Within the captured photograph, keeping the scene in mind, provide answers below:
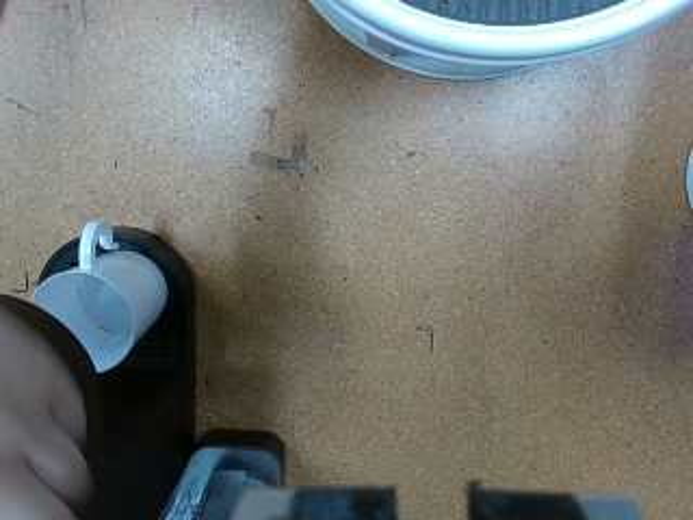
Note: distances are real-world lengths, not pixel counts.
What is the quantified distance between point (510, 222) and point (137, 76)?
315 millimetres

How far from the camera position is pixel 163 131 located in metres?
0.526

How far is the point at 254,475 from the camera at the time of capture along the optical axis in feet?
1.779

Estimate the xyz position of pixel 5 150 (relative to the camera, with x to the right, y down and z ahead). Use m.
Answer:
(-0.281, -0.086, 0.532)

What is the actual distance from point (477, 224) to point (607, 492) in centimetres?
26.8

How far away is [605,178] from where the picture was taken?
52.7cm

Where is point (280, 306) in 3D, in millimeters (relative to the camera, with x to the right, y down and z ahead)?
(-65, 40, 556)

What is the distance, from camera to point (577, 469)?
1.908ft

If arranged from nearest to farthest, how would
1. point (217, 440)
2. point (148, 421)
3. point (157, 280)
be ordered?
point (148, 421) < point (157, 280) < point (217, 440)

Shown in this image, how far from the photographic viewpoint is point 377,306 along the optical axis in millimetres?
554

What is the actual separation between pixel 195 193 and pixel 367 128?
14.8 cm

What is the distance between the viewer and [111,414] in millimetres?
456

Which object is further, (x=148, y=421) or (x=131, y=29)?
(x=131, y=29)

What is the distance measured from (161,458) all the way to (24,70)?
0.315 meters

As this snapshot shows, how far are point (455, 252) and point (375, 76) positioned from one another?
15.4 cm

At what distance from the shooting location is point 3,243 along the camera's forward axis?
0.549 meters

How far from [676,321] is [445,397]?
0.660ft

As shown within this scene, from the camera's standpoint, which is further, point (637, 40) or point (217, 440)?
point (217, 440)

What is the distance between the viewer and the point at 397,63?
496mm

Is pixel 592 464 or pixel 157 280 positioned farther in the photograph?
pixel 592 464

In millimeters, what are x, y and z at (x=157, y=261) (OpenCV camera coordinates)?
(-157, 2, 518)

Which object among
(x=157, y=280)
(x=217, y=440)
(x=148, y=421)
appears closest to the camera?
(x=148, y=421)

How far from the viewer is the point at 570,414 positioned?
22.47 inches
